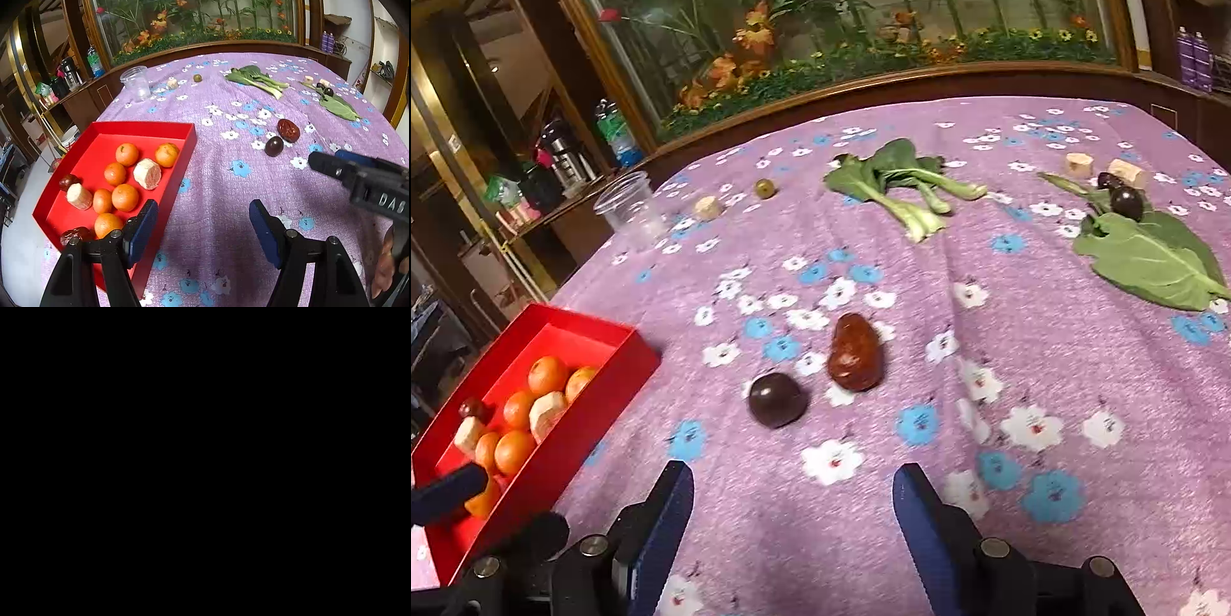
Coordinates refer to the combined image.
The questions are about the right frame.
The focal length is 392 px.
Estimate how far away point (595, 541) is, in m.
0.072
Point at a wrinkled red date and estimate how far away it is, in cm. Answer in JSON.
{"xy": [853, 351], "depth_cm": 18.1}
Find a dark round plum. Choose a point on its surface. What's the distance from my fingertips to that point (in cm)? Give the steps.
Where the fingertips would meet: pixel (794, 474), depth ≈ 12.9 cm
Dark round plum: pixel (776, 400), depth ≈ 18.1 cm
Forward = object depth − fingertip depth = 18.1 − 12.9 = 5.2 cm
Right of the fingertips ≈ -0.8 cm
Down from the fingertips ≈ -2.1 cm
Distance = √(forward² + right² + down²) = √(5.2² + (-0.8)² + (-2.1)²) = 5.7 cm
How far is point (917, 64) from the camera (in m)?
0.911
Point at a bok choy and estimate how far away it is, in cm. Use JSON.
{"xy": [898, 180], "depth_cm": 32.7}
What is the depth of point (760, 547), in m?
0.151
